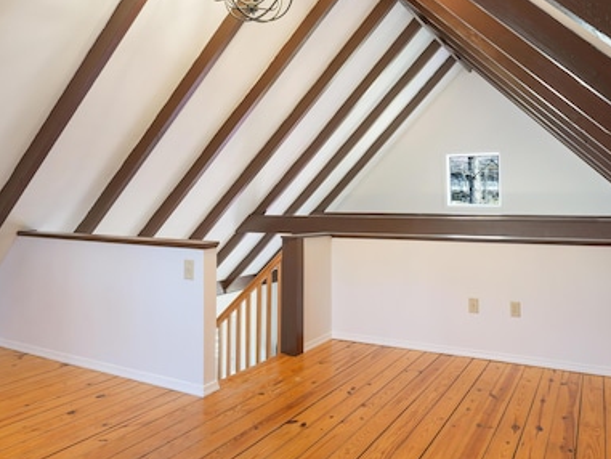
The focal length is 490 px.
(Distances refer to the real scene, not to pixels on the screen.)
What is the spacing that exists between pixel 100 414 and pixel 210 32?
2555 mm

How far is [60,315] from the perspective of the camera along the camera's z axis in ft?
12.7

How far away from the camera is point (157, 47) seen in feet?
11.0

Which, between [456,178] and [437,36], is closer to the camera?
[437,36]

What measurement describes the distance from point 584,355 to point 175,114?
138 inches

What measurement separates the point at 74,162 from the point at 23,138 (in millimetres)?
425

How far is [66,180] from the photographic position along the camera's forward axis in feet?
12.4

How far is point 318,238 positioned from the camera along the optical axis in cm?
424

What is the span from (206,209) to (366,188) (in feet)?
8.86

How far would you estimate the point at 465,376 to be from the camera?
3.43m

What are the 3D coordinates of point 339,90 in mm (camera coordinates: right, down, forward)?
(359, -1421, 5137)

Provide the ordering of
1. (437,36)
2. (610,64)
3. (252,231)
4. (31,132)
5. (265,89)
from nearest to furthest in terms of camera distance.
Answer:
(610,64), (31,132), (265,89), (437,36), (252,231)

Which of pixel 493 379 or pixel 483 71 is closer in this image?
pixel 493 379

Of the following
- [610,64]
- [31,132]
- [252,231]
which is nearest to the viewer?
[610,64]

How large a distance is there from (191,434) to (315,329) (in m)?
1.80

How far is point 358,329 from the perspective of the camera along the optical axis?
4.38 metres

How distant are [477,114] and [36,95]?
5.18 metres

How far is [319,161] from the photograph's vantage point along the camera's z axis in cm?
625

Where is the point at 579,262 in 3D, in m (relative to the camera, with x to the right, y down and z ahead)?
(2.04, 0.25, 3.53)

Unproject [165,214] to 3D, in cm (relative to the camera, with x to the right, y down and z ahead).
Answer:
(-132, -14, 478)

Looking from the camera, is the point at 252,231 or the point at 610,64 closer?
the point at 610,64

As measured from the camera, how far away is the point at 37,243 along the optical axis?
399cm

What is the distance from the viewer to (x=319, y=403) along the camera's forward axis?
9.73ft
